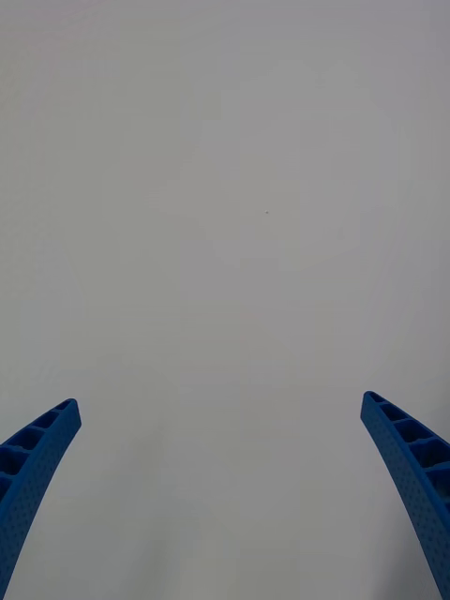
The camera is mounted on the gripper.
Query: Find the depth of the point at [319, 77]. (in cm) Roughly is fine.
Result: Its depth is about 31 centimeters.
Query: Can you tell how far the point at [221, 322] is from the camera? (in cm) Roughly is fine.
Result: About 28 centimeters from the camera.
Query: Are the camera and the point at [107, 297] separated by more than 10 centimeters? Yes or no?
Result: Yes.
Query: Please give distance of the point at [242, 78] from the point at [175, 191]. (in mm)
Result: Best guess: 112 millimeters.
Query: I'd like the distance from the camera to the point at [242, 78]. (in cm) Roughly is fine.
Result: Approximately 29 centimeters.
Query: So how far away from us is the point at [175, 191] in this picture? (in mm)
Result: The camera is 267 millimeters from the point at [175, 191].
